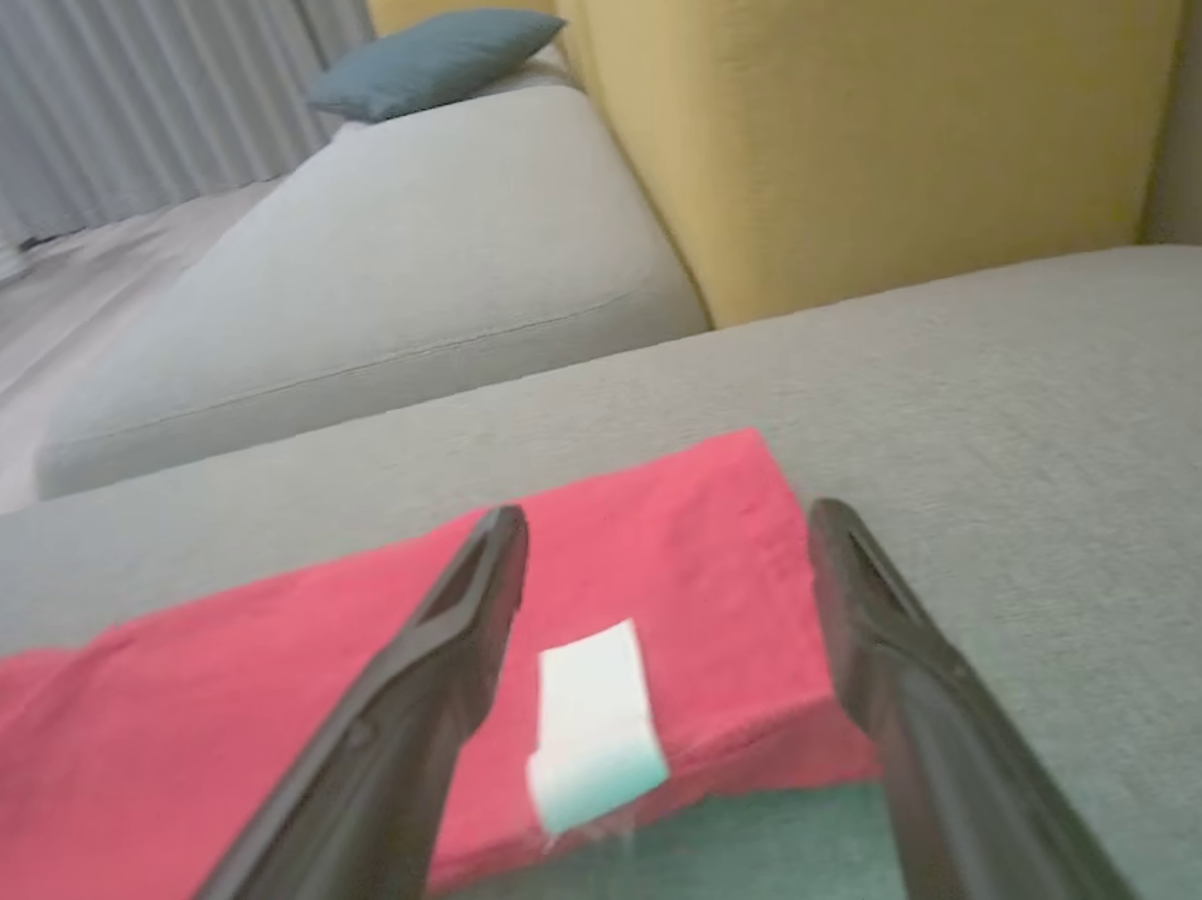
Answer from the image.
The garment to the tag, how far?
=> approx. 132 mm
The tag less wide than 50 mm? True or false?
=> true
How far off is the tag from whoever took this picture?
=> approx. 160 mm
What's the depth of the garment in this frame?
=> approx. 177 mm
